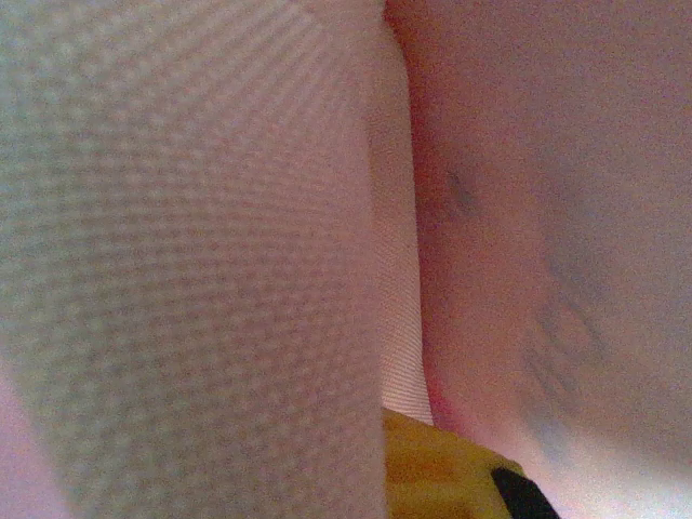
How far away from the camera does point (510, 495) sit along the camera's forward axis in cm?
5.7

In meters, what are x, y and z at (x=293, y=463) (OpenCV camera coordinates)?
(-0.007, 0.025, 0.054)

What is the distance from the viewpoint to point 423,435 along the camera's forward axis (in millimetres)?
74

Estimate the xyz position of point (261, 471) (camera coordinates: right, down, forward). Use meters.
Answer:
(-0.010, 0.025, 0.051)

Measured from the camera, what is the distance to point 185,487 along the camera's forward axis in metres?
0.047

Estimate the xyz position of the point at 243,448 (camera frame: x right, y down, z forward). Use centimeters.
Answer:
(-1.2, 2.2, 5.1)

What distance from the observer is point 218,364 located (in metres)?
0.051

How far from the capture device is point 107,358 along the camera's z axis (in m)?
0.045

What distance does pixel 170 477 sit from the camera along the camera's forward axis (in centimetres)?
4.6

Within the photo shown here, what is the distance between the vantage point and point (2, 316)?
43mm

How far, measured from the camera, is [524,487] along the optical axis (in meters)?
0.059

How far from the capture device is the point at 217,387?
1.98 inches
